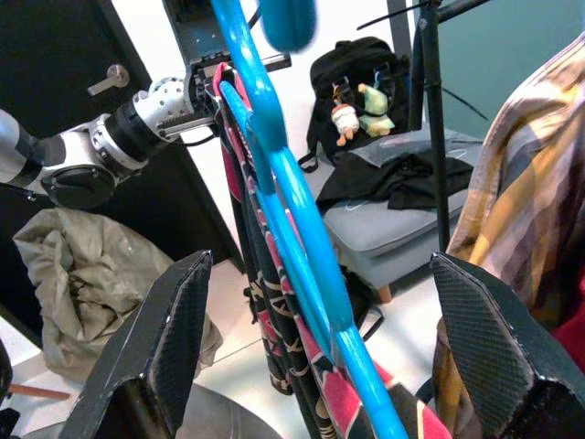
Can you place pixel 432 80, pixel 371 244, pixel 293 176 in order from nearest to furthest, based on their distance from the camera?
pixel 293 176 → pixel 432 80 → pixel 371 244

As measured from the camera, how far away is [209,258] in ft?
0.36

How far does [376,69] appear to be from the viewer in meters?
1.10

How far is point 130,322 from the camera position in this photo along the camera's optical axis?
0.261ft

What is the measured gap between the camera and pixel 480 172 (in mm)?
321

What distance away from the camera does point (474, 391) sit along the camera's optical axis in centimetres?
8.7

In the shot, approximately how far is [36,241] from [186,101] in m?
1.11

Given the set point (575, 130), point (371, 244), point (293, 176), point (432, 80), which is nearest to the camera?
point (293, 176)

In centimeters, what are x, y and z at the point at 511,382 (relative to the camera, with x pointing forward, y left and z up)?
(7.1, -4.3, -3.3)

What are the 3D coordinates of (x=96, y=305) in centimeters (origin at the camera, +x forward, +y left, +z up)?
(107.6, 57.3, -27.2)

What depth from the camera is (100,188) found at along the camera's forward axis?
386 mm

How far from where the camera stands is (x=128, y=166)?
390 mm

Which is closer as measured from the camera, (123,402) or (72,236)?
(123,402)

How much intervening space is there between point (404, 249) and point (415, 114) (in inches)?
19.13

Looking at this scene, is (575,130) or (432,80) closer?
(575,130)

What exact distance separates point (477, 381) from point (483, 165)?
27.3 centimetres

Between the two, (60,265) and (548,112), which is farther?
(60,265)

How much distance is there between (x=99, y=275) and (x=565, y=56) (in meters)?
1.13

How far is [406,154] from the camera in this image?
1026mm

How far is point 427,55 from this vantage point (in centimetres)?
47.7

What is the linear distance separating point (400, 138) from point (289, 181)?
1055mm

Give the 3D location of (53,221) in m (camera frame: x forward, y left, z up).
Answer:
(1.154, 0.749, -0.031)
